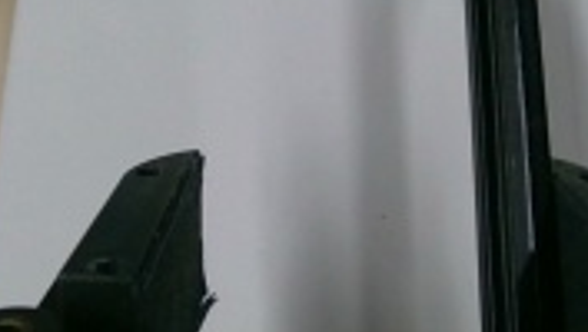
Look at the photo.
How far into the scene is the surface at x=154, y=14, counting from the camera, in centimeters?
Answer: 16.5 centimeters
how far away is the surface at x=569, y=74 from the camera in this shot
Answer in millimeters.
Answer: 158 millimeters
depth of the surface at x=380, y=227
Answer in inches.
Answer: 5.6 inches
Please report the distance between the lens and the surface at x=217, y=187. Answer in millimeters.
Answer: 150 millimeters
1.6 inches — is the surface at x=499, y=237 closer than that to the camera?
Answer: No
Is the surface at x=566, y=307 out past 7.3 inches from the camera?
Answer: No
